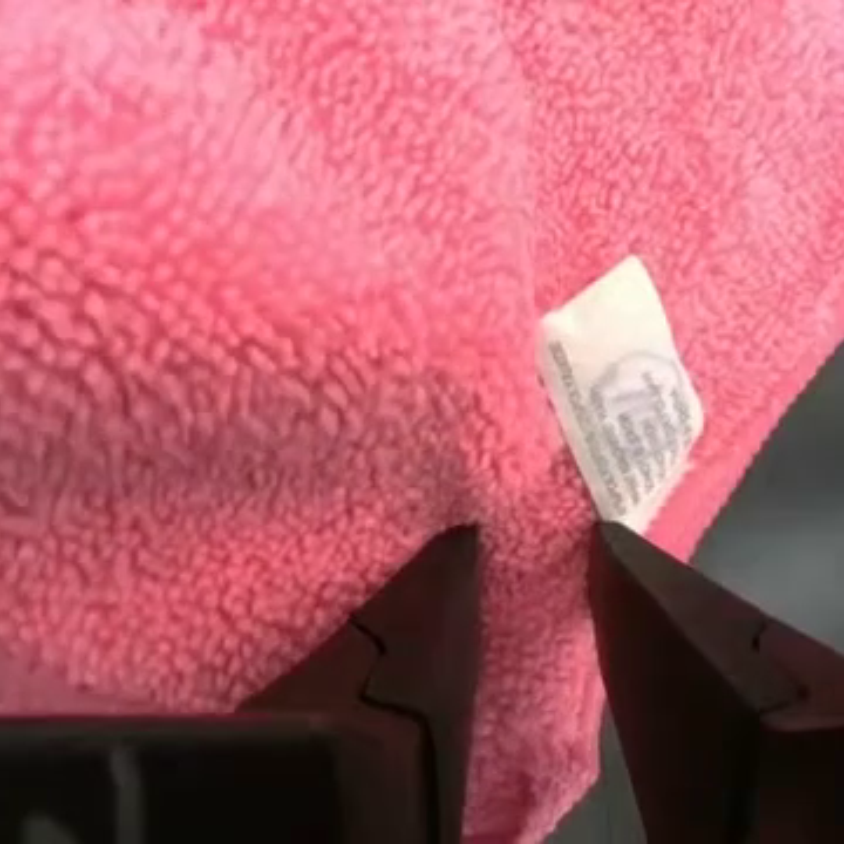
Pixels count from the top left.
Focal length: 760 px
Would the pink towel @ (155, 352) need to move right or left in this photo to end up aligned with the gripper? right
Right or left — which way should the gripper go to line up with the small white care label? right
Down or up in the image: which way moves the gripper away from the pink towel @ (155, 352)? down
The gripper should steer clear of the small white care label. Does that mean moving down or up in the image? down
